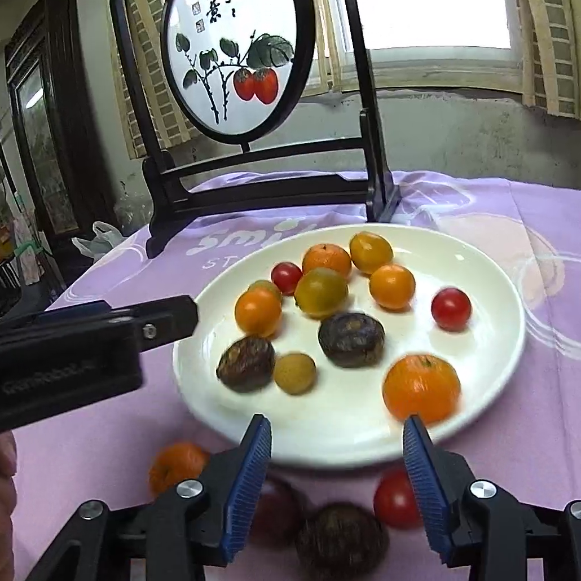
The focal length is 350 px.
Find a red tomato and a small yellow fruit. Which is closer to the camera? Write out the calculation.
Red tomato: at (396, 498), depth ≈ 14.7 cm
Small yellow fruit: at (295, 373), depth ≈ 21.6 cm
Depths: 14.7 < 21.6
Closer: red tomato
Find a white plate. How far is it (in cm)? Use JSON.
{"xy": [478, 346], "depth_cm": 22.5}
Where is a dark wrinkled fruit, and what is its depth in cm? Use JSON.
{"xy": [340, 541], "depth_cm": 13.9}
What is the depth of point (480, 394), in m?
0.172
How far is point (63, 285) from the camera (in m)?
1.524
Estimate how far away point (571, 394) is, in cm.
18.6
